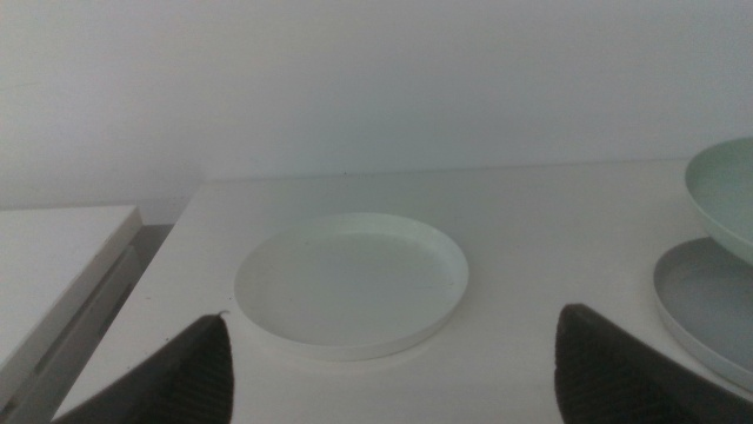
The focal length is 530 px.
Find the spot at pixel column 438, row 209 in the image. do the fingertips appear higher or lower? Lower
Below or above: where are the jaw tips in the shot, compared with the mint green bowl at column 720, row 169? Below
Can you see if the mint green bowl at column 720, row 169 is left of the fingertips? No
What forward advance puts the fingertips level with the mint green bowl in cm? 29.8 centimeters
